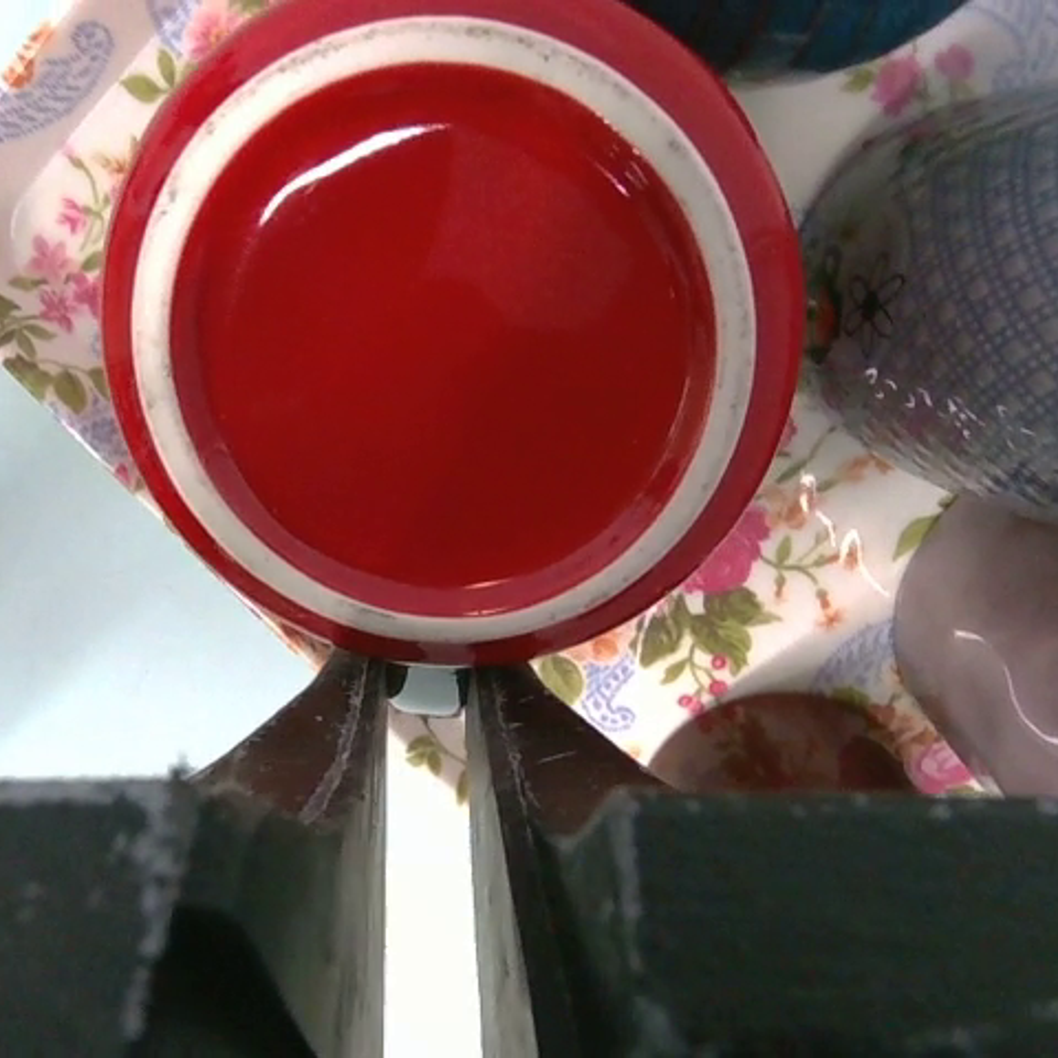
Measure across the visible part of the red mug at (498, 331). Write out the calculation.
True span ≈ 8.2 cm
Edges: (102, 331), (801, 331)
Span in pixels = 801 - 102 = 699 px
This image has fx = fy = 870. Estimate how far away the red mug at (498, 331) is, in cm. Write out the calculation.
Depth = focal length × true span / span in pixels = 870 × 8.2 / 699 = 10.2 cm
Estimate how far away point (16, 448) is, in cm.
20.2
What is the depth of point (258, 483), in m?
0.108
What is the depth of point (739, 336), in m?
0.097
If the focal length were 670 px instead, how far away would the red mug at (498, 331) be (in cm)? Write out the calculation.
Depth = focal length × true span / span in pixels = 670 × 8.2 / 699 = 7.9 cm
